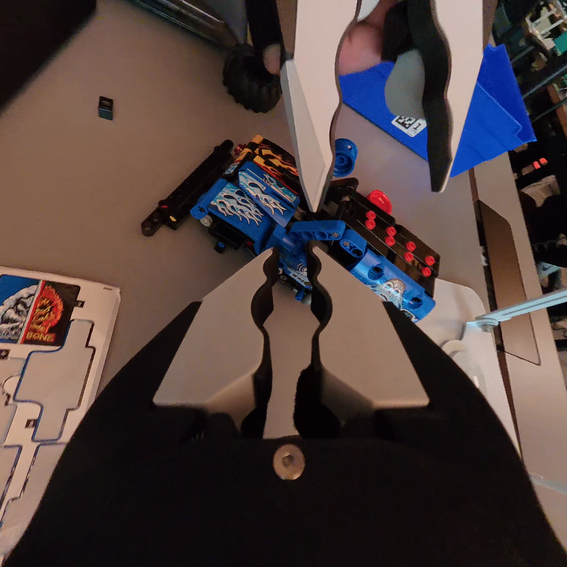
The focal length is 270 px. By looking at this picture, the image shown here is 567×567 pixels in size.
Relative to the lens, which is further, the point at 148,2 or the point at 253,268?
the point at 148,2

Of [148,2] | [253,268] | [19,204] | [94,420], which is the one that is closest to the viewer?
[94,420]

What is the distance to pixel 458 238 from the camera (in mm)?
367

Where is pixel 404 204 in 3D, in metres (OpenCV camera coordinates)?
(0.152, -0.100, 0.329)

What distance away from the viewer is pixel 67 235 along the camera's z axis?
6.21 inches

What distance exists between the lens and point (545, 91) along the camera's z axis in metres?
1.646

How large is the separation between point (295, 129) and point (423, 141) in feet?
1.070

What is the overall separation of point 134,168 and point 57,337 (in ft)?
0.379

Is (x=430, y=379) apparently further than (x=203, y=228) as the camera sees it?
No

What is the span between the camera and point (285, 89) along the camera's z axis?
12.0 centimetres

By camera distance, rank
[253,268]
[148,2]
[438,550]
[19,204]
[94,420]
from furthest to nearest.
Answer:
[148,2] > [19,204] > [253,268] > [94,420] > [438,550]

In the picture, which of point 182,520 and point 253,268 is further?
point 253,268

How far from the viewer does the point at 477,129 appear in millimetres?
323

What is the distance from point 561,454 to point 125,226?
54.1cm

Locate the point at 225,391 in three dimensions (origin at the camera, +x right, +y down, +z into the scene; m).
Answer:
(-0.014, 0.026, 0.067)

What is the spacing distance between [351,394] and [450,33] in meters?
0.161

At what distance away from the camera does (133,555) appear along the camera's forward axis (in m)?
0.041

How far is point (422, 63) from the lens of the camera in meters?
0.135

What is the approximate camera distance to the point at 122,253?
16.8cm

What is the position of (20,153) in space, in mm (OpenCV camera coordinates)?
(-151, -75, 158)

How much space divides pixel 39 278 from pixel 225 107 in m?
0.197

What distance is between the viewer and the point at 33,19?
0.165 meters

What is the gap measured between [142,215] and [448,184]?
0.427m
